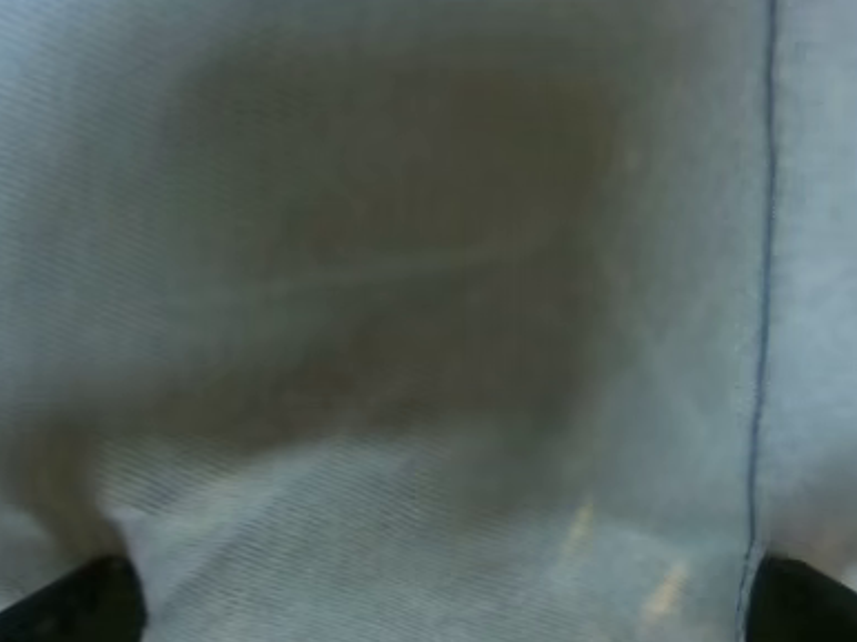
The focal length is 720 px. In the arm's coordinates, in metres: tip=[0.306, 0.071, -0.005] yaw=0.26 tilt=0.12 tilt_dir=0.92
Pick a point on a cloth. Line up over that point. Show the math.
Cloth: at (438, 281)
Where the gripper would land: (439, 571)
Error right in the picture ~ 0.000 m
Error up in the picture ~ 0.041 m
Picture right, in the arm's axes = (cos(yaw), sin(yaw)) = (cos(0.26), sin(0.26)) = (0.966, 0.257)
Picture up, in the arm's axes = (-sin(yaw), cos(yaw)) = (-0.257, 0.966)
Move = error right * picture right + error up * picture up = 0.000 * (0.966, 0.257) + 0.041 * (-0.257, 0.966) = (-0.011, 0.040) m
New position = tip + move = (0.306, 0.071) + (-0.011, 0.040) = (0.295, 0.111) m
Length of the move = sqrt((-0.011)**2 + 0.040**2) = 0.041 m
Lined up to begin with (within 0.02 m)? 0.041 >= 0.02, so no
